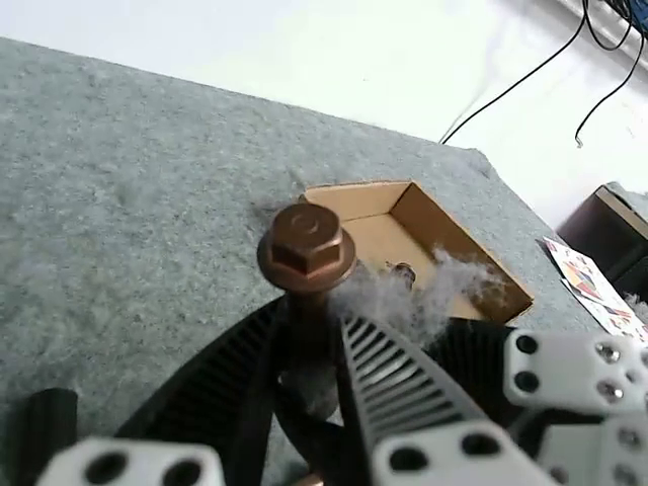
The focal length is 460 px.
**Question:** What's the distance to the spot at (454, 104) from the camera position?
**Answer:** Estimated at 76.0 cm.

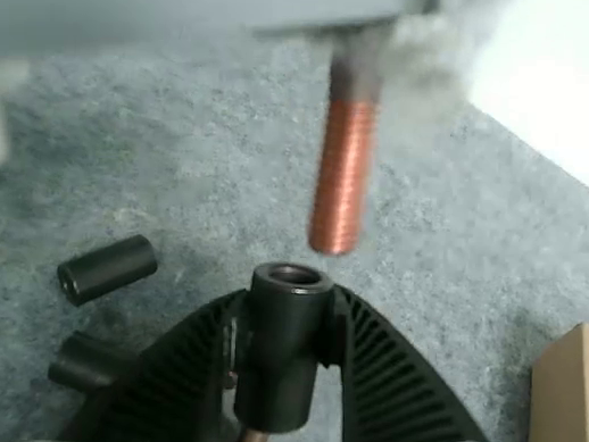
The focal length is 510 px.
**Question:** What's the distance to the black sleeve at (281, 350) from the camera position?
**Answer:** Estimated at 12.1 cm.

